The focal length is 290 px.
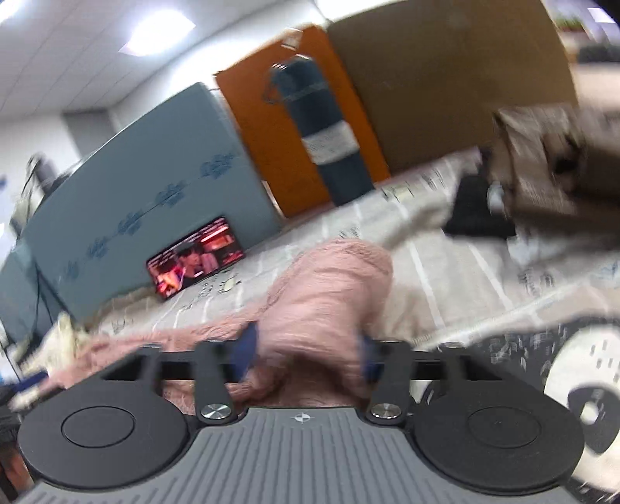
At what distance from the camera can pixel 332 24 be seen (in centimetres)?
31.5

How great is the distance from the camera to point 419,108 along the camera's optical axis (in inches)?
14.26

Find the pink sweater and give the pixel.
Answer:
[329, 295]

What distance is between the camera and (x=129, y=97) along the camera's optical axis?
3204mm

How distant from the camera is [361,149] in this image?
1.344ft

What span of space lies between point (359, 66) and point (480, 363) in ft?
1.369

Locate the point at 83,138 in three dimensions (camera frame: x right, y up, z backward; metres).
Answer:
(-2.728, 1.508, -2.597)

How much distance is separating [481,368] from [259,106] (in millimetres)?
428

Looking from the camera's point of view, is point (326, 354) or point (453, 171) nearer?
point (326, 354)

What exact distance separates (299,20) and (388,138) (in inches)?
147.57

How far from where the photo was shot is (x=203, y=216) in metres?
0.429

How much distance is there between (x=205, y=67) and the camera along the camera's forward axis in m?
3.088

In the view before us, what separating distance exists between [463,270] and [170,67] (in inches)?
172.53

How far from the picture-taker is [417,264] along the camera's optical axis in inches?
8.53

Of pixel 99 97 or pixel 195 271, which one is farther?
pixel 99 97

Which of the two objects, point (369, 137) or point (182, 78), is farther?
point (182, 78)

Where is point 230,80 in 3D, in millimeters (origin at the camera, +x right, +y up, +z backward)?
(-108, 271, -369)

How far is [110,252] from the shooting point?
1.387ft
